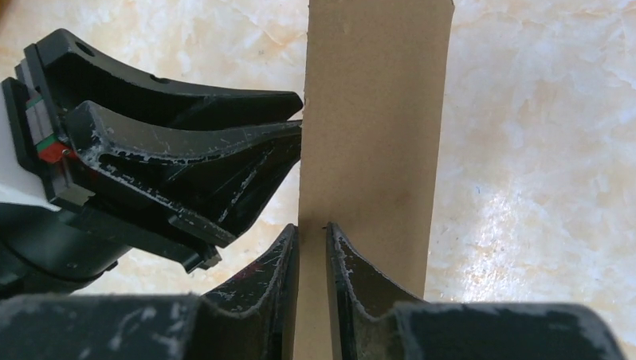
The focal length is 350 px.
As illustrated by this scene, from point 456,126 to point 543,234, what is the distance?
0.12m

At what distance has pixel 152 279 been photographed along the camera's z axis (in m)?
0.44

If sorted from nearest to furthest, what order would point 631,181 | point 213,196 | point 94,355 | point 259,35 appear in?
point 94,355 → point 213,196 → point 631,181 → point 259,35

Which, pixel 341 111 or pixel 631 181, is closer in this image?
pixel 341 111

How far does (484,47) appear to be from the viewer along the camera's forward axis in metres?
0.30

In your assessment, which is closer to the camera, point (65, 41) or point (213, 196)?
point (65, 41)

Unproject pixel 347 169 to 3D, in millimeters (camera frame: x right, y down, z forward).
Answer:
(13, -5, 148)

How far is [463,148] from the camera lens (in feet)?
1.03

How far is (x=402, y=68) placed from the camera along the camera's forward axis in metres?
0.15

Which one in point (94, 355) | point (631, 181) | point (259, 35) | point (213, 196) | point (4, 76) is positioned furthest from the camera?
point (4, 76)

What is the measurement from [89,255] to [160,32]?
33.7 cm

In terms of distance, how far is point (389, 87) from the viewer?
147 mm

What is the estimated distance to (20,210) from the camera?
0.13 metres

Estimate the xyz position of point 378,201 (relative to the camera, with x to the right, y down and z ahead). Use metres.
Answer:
(0.027, 0.010, 0.154)

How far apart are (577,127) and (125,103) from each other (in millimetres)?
332

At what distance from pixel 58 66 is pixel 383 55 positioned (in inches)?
4.93

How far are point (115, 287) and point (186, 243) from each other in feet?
1.26

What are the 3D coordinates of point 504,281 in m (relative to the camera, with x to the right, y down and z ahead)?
(0.174, 0.094, 0.315)

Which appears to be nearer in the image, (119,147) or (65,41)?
(119,147)

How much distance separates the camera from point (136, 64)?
0.41 metres

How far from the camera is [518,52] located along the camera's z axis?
11.52 inches

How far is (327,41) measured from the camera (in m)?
0.14

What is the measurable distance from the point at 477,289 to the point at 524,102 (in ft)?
0.58
